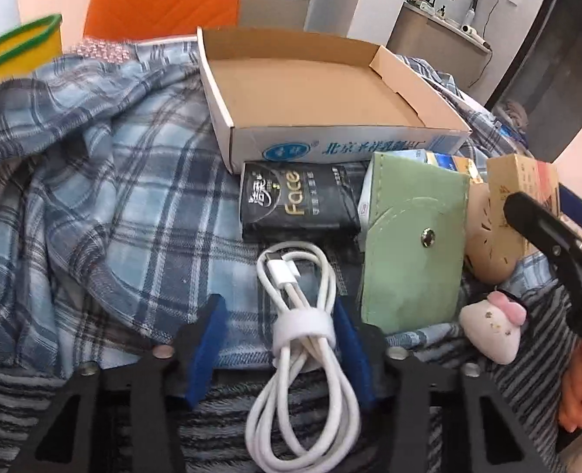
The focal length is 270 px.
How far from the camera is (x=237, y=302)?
12.8 cm

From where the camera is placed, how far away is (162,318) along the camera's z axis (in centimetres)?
10.4

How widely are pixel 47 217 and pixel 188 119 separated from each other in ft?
0.424

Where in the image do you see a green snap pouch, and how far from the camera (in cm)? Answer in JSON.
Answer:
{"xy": [413, 255], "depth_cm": 12.2}

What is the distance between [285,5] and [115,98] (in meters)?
0.929

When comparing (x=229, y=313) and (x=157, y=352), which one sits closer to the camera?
(x=157, y=352)

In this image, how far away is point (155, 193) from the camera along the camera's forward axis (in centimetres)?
14.9

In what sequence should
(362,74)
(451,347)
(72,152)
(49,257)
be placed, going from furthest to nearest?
(362,74), (72,152), (451,347), (49,257)

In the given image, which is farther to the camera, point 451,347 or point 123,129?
point 123,129

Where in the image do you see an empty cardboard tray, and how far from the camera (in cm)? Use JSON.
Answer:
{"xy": [304, 85], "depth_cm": 24.2}

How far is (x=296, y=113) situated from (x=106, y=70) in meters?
0.209

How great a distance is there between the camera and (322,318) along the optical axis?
0.092 metres

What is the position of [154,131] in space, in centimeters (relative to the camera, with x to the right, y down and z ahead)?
(-10.4, -8.1, 17.3)

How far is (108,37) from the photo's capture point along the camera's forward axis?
1.165ft

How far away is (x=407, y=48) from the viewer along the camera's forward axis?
1.042m

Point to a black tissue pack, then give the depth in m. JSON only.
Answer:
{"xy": [300, 203], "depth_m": 0.139}

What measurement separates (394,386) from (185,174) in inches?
6.30

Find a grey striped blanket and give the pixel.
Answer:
(17, 399)

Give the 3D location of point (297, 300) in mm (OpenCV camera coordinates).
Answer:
(3, 25, 101)

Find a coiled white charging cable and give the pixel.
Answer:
(300, 360)

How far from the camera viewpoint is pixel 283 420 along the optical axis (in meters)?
0.067

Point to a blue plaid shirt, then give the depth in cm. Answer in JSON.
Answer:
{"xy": [82, 203], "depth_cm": 13.0}

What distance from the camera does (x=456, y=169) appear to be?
0.197 metres
